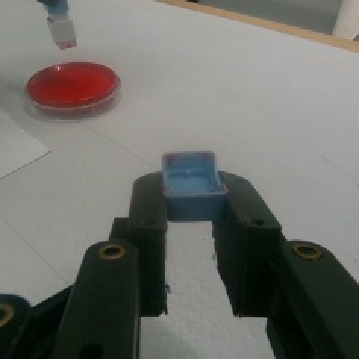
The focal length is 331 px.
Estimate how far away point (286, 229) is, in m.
0.18
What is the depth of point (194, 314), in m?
0.15
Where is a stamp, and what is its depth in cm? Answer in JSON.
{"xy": [61, 28], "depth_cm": 24.5}
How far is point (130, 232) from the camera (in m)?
0.08
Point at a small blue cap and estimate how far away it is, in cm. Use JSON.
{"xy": [188, 182], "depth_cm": 10.2}
